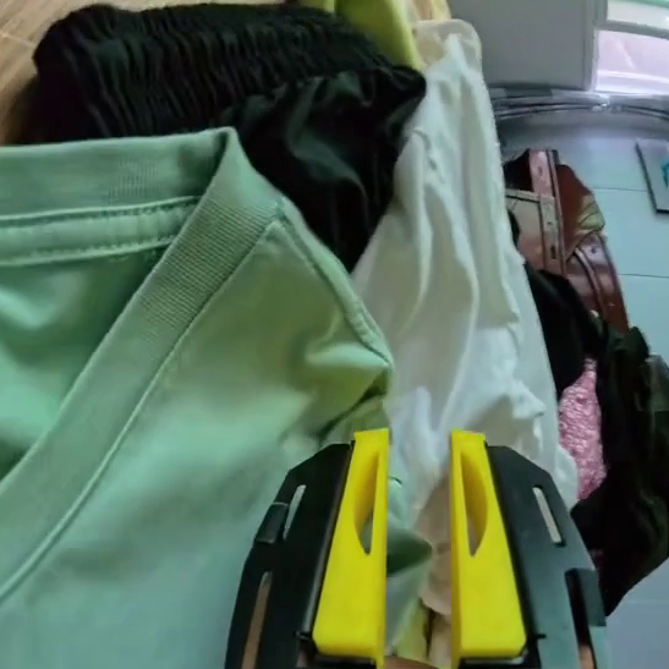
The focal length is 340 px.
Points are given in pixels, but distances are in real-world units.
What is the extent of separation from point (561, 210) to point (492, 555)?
1821 mm

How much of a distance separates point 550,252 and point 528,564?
5.311ft

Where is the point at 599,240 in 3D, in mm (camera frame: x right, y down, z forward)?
(1186, -539, 1326)

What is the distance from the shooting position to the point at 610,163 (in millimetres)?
1421

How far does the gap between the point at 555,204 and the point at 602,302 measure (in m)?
0.507

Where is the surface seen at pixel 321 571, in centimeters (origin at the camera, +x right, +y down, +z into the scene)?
(-0.5, 5.1, 6.4)

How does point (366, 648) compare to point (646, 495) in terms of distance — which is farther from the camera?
point (646, 495)

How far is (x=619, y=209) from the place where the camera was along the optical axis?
1.362 meters

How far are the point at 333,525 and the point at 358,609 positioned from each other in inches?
0.94

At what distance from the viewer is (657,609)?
77.6 cm

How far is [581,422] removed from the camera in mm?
356

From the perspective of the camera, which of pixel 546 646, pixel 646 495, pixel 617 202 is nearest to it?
pixel 546 646

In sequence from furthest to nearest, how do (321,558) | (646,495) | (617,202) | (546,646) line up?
(617,202), (646,495), (321,558), (546,646)

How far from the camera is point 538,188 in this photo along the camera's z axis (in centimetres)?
143.4

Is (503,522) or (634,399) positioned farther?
(634,399)

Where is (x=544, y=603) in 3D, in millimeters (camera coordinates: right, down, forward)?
(42, 53, 45)

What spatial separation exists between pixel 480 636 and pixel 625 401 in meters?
0.482

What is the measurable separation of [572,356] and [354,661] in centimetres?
49.8

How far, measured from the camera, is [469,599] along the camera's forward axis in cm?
5.1

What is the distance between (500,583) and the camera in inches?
2.09

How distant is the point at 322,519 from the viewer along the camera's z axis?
7.8 centimetres

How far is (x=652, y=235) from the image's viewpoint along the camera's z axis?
1.244 metres

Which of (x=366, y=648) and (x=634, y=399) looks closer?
(x=366, y=648)
